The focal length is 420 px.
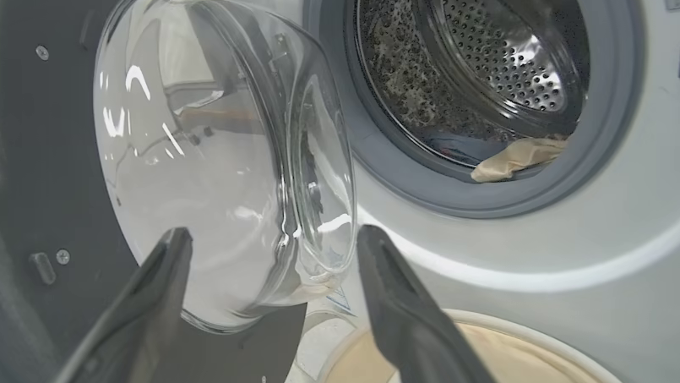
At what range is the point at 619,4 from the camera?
293 mm

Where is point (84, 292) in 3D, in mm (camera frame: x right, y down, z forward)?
(-119, 47, 179)

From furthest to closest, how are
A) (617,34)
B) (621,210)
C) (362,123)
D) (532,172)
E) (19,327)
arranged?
(362,123)
(532,172)
(621,210)
(617,34)
(19,327)

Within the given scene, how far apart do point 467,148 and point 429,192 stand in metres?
0.089

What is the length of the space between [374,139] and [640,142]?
0.921 ft

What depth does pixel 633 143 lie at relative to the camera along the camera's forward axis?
339mm

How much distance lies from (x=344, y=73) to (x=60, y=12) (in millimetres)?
389

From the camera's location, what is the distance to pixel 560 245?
430 mm

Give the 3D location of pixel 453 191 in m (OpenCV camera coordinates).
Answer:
(0.128, 0.000, 0.508)

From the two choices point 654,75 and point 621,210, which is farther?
point 621,210

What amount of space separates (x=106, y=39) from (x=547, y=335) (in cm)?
47.3

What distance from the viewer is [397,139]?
575mm

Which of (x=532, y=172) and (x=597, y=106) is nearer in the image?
(x=597, y=106)

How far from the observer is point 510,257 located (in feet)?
1.566

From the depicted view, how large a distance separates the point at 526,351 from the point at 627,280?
13.7 centimetres

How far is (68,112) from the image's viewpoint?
0.186 metres

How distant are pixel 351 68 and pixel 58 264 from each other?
44.7 centimetres

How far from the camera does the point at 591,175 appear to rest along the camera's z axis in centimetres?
37.4

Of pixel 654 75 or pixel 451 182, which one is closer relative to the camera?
pixel 654 75

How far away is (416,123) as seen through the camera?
0.599m

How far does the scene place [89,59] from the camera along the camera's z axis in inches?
7.85

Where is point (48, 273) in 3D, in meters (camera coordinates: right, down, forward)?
(-0.129, 0.037, 0.168)

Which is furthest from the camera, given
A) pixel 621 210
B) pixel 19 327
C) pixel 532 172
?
pixel 532 172
